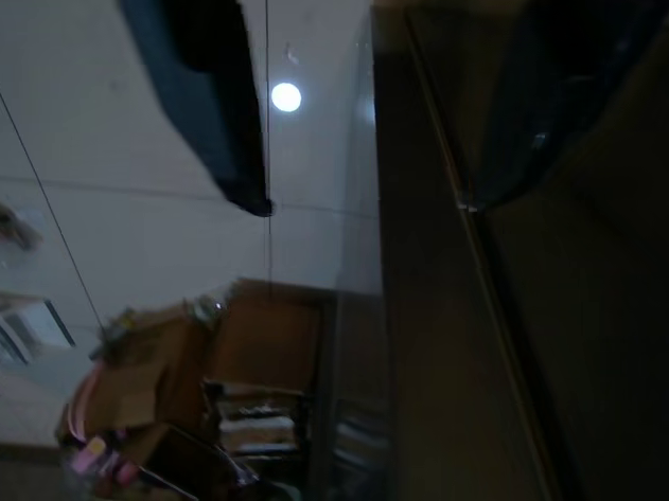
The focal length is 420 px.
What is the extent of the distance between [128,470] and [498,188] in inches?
44.89

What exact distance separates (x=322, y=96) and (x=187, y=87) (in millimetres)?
786

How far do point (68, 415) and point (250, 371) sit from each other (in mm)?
516

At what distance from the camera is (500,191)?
0.099 m

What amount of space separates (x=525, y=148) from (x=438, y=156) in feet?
0.848

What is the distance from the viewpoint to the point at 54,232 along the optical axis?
3.278ft

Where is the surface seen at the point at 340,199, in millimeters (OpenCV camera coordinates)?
(15, -114, 939)

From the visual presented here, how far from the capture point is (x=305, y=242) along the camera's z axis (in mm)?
1017

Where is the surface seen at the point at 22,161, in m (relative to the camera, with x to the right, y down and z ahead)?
(-0.663, -0.189, 0.887)

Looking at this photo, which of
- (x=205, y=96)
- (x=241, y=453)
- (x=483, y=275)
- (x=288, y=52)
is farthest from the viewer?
(x=241, y=453)

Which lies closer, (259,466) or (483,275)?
(483,275)

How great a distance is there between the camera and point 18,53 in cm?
79.0

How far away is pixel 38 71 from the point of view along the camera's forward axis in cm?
80.0

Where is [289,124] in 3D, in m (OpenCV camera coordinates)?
(-0.088, -0.251, 0.839)

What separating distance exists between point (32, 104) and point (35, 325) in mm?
682

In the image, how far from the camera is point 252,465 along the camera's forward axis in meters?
1.012

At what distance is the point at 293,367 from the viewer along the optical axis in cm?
95.6

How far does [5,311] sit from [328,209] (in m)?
0.923

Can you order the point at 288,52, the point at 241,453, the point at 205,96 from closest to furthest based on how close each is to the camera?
the point at 205,96
the point at 288,52
the point at 241,453

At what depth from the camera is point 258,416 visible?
93.3 cm

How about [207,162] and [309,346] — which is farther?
[309,346]

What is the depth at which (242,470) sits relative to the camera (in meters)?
1.020

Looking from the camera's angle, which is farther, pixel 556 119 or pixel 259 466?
pixel 259 466
